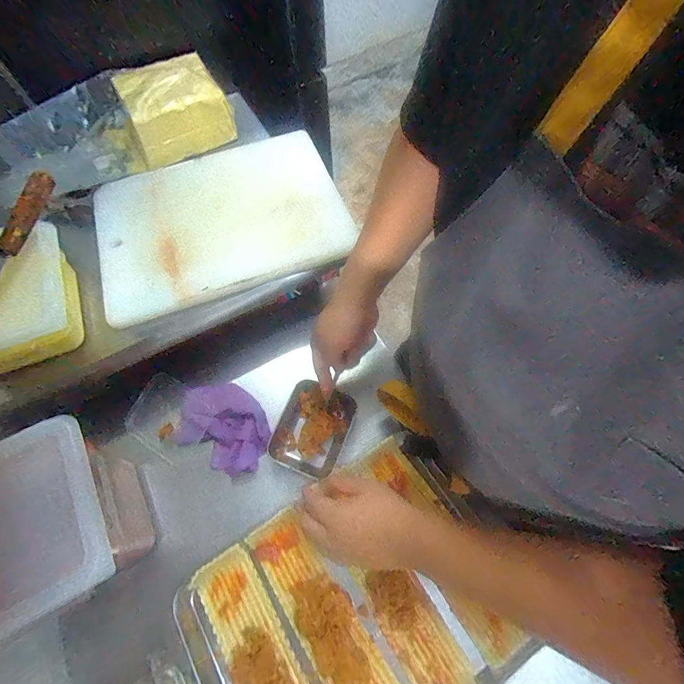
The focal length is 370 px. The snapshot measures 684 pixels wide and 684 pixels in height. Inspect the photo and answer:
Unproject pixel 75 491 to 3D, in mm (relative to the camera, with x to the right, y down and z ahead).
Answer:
(-294, 164, 402)

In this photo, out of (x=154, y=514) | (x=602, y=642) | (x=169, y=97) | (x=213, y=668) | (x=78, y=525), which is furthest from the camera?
(x=169, y=97)

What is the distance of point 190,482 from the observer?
0.572 meters

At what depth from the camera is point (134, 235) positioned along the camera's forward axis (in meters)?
0.583

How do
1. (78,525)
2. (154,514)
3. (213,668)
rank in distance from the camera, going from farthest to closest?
(154,514)
(213,668)
(78,525)

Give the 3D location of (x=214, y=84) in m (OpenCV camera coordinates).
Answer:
(-0.223, -0.451, 0.634)

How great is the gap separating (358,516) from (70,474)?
325mm

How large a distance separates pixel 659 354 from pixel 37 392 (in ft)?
2.160

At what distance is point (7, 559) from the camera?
1.215 ft

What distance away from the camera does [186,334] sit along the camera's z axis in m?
0.553

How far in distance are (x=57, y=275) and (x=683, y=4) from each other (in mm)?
622

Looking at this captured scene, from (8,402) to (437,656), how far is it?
2.108ft

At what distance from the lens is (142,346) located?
0.536m

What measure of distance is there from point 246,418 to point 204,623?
27.0 centimetres

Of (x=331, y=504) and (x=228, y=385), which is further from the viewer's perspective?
(x=228, y=385)

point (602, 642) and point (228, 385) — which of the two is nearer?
point (602, 642)

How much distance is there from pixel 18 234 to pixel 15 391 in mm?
205

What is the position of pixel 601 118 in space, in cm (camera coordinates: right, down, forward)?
(12.3, -10.6, 17.6)

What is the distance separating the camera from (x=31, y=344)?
0.449m

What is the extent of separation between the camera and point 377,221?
46.0 cm

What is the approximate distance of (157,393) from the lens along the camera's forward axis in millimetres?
601

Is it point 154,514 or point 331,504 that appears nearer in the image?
point 331,504

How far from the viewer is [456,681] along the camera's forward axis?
1.495 feet
